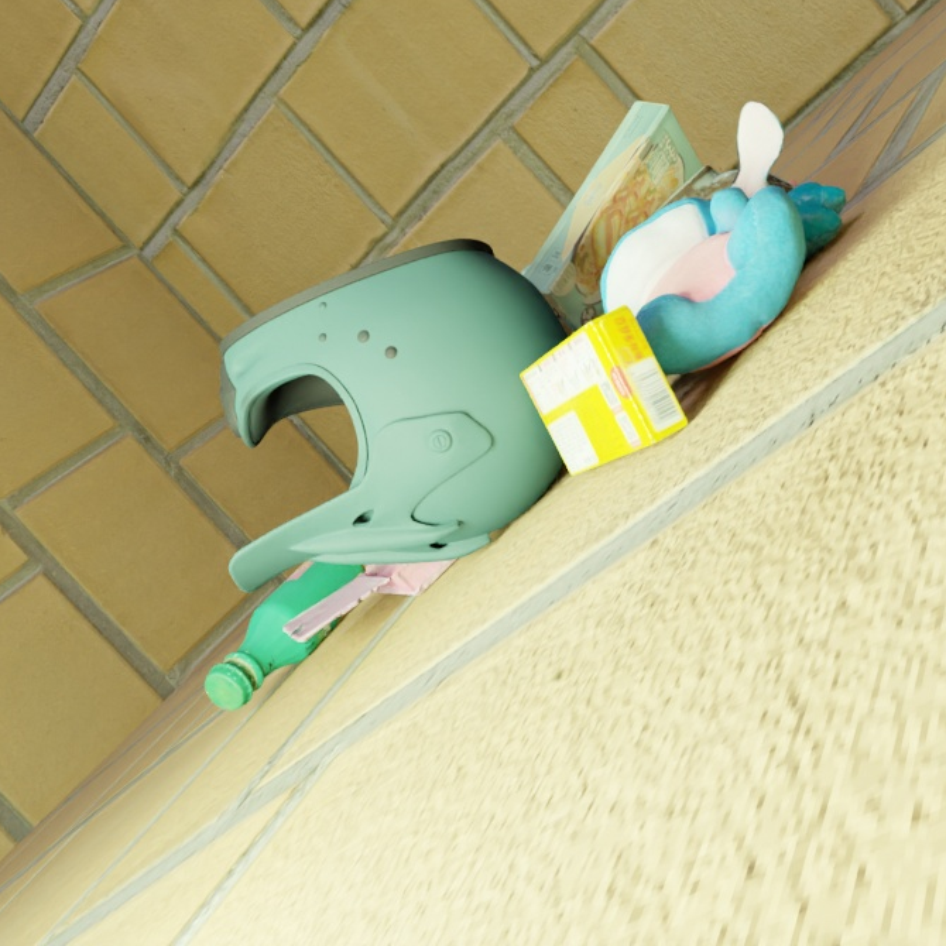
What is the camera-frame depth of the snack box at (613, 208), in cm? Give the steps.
Edges: (677, 120), (549, 302)
Actual size across the line of sight ≈ 18.8 cm
Size in the image = sqrt((677 - 549)^2 + (302 - 120)^2) = 223 px
Focal length ≈ 1300 px
Distance from the camera = focal length * actual size / size in the image = 1300 * 18.8 / 223 = 109.6 cm
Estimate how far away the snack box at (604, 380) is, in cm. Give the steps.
Edges: (582, 325), (645, 448)
Actual size across the line of sight ≈ 8.2 cm
Size in the image = sqrt((645 - 582)^2 + (448 - 325)^2) = 138 px
Distance from the camera = focal length * actual size / size in the image = 1300 * 8.2 / 138 = 77.2 cm
